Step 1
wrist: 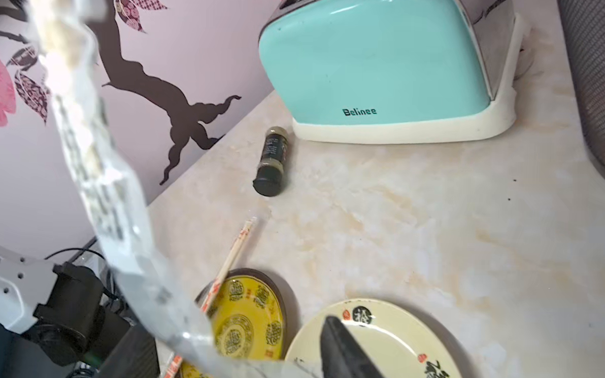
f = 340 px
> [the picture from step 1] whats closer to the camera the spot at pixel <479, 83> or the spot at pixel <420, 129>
The spot at pixel <479, 83>.
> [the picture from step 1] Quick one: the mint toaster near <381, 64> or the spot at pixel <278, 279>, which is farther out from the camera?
Farther: the spot at pixel <278, 279>
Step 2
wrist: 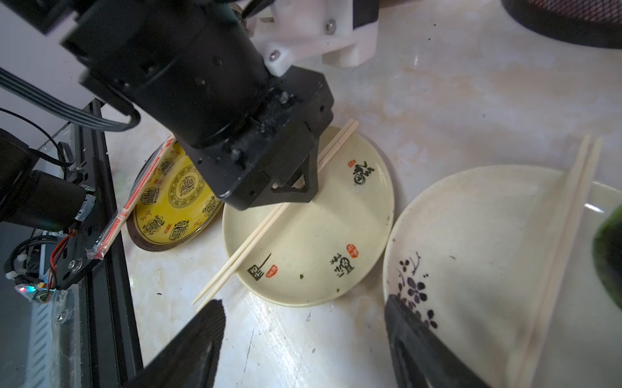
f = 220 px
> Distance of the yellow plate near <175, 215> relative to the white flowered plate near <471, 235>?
About 282 millimetres.
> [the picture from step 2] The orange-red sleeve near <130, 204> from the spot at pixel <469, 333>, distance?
Looks like 331 millimetres.
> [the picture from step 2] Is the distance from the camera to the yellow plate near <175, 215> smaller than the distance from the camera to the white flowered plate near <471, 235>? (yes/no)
no
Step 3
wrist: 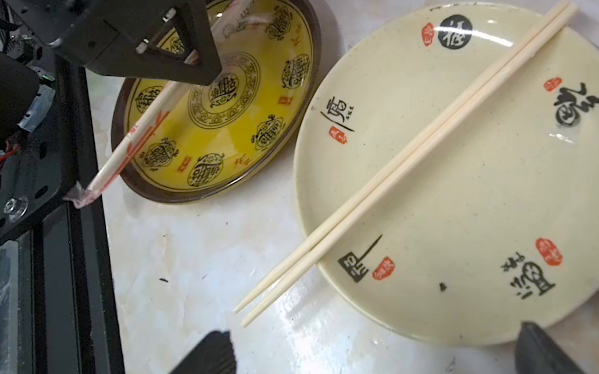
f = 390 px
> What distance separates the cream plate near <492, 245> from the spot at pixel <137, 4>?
My estimate is 170 millimetres.
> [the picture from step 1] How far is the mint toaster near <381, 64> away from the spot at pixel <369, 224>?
About 167 millimetres.
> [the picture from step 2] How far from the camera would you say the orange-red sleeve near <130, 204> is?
Around 254 millimetres.
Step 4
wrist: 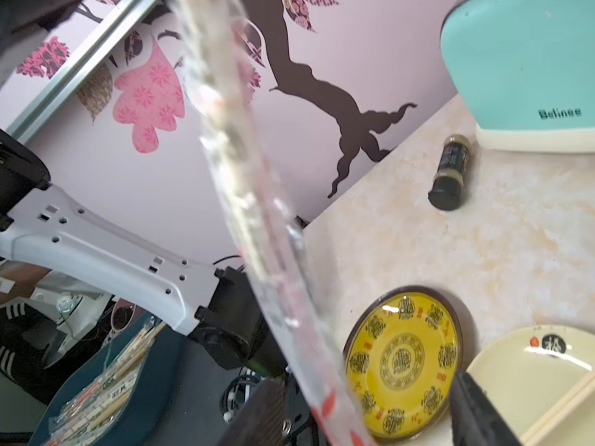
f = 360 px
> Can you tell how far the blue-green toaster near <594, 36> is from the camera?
The blue-green toaster near <594, 36> sits about 248 millimetres away.
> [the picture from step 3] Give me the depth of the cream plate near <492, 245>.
Depth: 157 millimetres.
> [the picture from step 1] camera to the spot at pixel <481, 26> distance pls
Its depth is about 353 millimetres.
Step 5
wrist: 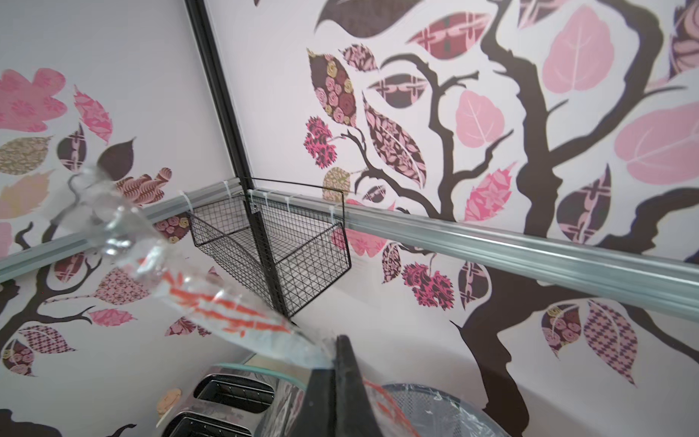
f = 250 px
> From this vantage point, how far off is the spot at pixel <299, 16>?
Close to 362 millimetres.
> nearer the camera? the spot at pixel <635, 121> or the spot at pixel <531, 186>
The spot at pixel <635, 121> is closer.
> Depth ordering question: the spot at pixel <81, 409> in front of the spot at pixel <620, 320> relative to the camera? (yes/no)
no
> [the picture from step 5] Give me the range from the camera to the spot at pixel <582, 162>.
238 millimetres or so.
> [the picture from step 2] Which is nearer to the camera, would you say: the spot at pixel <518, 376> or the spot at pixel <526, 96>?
I'd say the spot at pixel <518, 376>.
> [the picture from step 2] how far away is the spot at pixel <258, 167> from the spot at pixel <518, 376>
That's roughly 153 millimetres.
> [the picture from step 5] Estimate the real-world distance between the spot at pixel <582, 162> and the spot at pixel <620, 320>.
~163 millimetres
